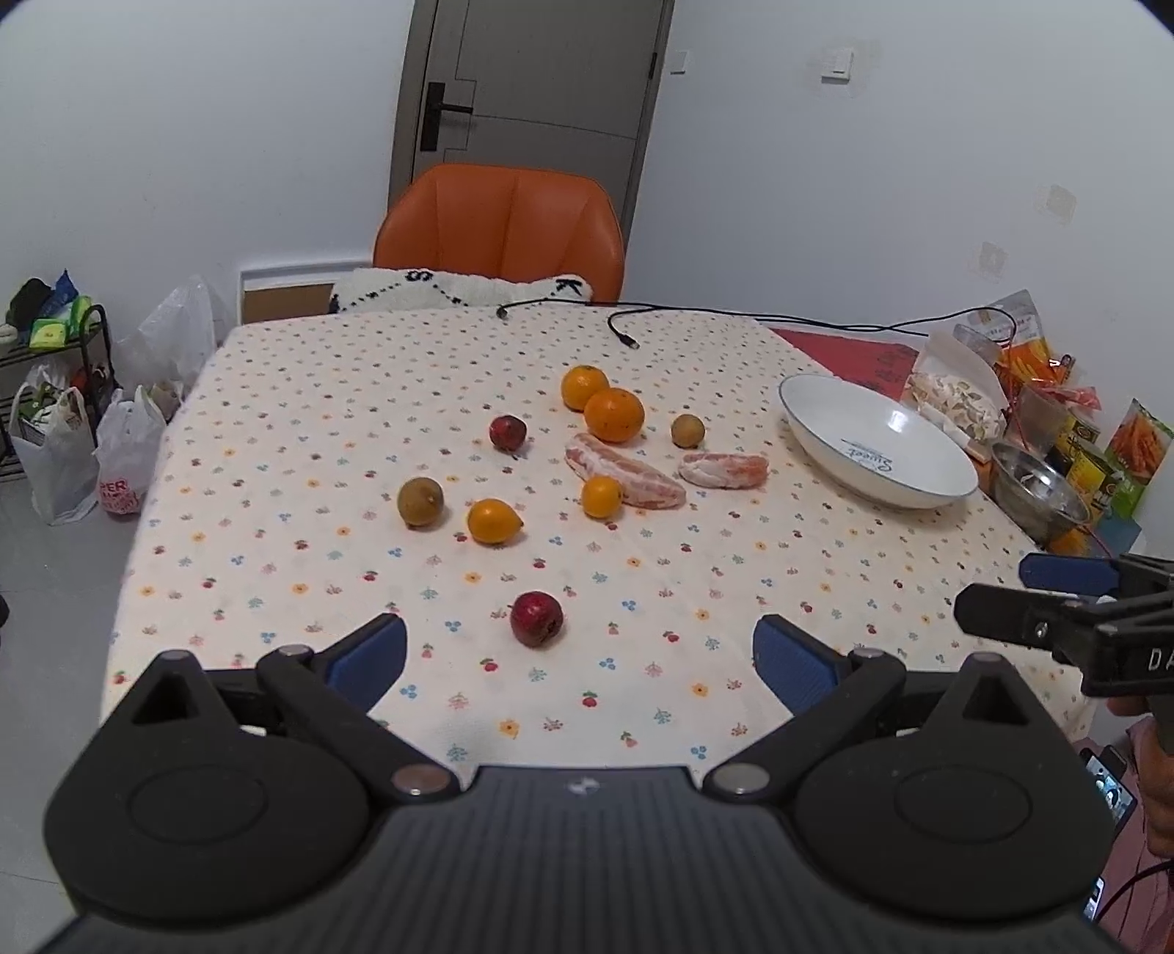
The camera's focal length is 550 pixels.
(1) Of the two, the plate at (877, 448) and the red fruit at (538, 618), which one is farther back?
Solution: the plate
(2) quick check: the orange chair at (507, 228) or the table at (294, 412) closer to cam?
Solution: the table
